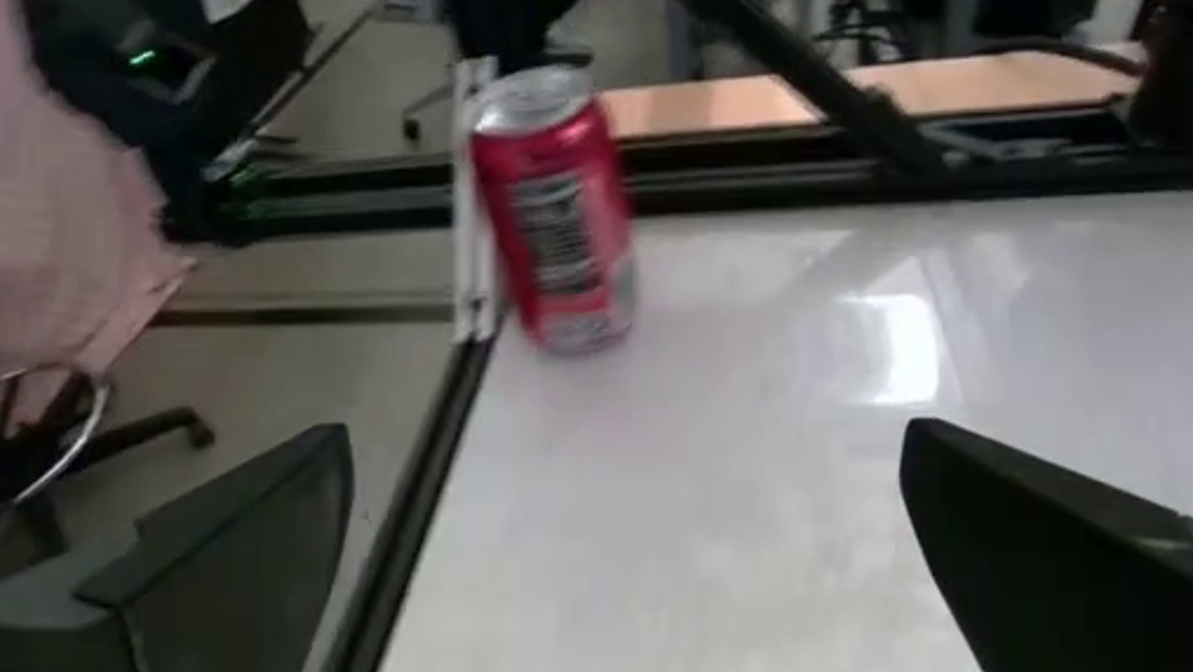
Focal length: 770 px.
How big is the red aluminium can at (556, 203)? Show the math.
Real size ≈ 13.6 cm
Edge pixels: (523, 71), (593, 349)
Apparent size = √((593 − 523)² + (349 − 71)²) = 287 px
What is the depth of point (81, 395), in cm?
163.4
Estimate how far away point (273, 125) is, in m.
2.83
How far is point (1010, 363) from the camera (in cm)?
32.9
